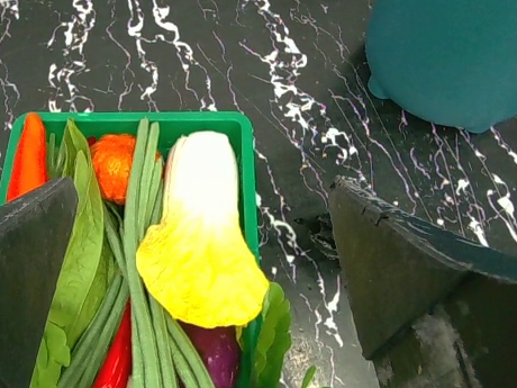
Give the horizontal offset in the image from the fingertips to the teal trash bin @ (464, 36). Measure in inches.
right by 9.0 inches
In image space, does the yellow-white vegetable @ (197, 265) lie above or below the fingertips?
below
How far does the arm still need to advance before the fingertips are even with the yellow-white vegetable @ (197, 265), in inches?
around 2.3 inches
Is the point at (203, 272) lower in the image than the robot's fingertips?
yes
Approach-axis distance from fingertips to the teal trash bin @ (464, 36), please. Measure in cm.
around 22.9 centimetres
